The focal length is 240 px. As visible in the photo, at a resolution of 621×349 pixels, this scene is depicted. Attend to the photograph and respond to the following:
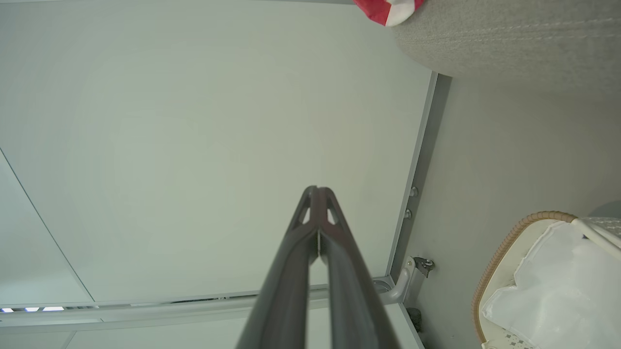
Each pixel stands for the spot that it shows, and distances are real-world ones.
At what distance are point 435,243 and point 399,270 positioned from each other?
0.954 ft

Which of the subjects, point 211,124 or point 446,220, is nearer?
point 211,124

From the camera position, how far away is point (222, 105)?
2.102 feet

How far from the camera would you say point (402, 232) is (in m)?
1.052

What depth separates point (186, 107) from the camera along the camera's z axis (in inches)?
24.74

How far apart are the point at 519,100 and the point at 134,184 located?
1.039 metres

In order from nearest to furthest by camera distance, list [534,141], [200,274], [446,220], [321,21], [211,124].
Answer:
[534,141], [321,21], [211,124], [446,220], [200,274]

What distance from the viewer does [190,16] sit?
0.538 m

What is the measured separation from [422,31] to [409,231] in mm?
843

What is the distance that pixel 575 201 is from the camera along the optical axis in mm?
402

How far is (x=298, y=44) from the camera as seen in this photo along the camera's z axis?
0.592 meters

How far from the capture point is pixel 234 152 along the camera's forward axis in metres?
0.705

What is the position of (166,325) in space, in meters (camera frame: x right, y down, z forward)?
(-0.562, 0.513, 0.888)

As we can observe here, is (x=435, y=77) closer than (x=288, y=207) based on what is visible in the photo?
Yes

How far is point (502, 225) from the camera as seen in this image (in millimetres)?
558

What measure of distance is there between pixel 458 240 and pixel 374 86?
51.7 cm

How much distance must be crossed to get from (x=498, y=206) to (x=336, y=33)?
585 millimetres

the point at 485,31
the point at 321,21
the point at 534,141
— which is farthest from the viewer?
the point at 321,21

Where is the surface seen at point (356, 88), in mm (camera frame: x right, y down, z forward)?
(123, -287, 654)

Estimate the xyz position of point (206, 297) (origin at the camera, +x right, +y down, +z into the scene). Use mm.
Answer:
(-440, 438, 974)

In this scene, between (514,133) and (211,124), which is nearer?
(514,133)

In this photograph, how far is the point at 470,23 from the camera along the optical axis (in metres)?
0.203

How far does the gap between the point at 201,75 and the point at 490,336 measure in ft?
2.811
